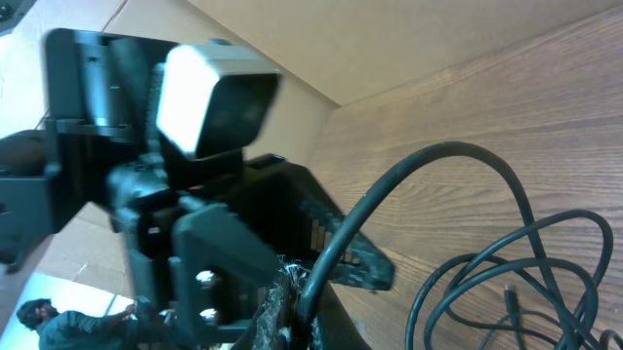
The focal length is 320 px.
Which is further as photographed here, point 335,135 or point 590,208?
point 335,135

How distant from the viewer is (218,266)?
13.2cm

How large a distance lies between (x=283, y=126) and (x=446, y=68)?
0.526 m

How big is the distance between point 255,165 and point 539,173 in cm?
36.6

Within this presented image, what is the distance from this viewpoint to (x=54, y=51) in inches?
6.80

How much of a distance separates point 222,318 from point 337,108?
3.140 feet

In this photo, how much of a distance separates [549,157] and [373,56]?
426mm

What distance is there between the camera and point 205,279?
133 millimetres

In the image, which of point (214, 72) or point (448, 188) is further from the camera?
point (448, 188)

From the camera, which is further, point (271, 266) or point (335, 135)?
point (335, 135)

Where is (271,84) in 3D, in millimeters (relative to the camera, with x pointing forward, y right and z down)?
(140, -18, -40)

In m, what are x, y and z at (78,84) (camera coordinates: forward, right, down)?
(0.180, -0.135, -0.052)

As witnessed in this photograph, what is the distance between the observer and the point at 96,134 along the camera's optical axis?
0.185 meters

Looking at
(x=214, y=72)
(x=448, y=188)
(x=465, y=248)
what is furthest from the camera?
(x=448, y=188)

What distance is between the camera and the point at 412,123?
0.648m

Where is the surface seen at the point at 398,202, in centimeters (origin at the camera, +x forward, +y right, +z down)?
(57.5, 15.8, 4.9)

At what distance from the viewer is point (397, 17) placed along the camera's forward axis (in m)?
0.561

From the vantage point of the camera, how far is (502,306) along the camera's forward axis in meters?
0.351

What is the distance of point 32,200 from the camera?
17.6 cm

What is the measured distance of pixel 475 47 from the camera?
55.1 cm

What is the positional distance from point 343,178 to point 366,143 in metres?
0.103

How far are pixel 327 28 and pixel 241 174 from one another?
23.61 inches

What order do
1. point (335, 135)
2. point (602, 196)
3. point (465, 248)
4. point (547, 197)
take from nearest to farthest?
point (602, 196)
point (547, 197)
point (465, 248)
point (335, 135)
